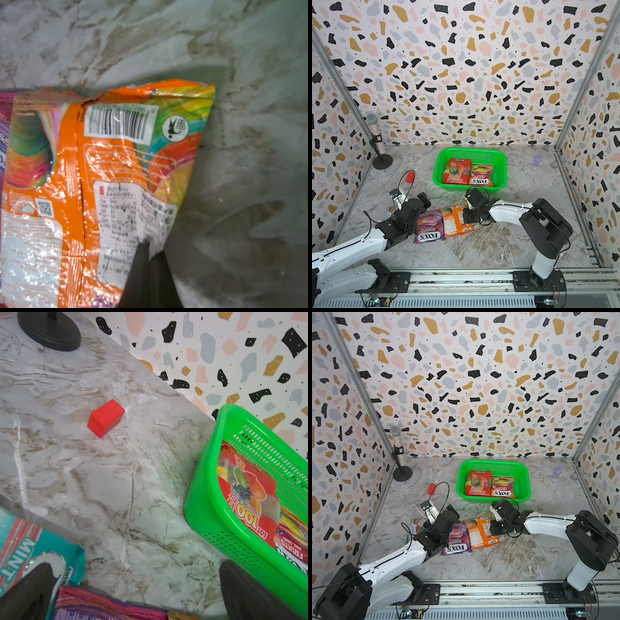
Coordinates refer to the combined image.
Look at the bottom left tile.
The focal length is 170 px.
How should I move — left/right, up/down — so the gripper aims at the small red block seen at (105,418)? (Unit: metres)
Answer: 0.045 meters left, then 0.039 meters up
I want to know how far the small red block seen at (105,418) is from the camera. (Unit: metres)
Answer: 0.258 meters
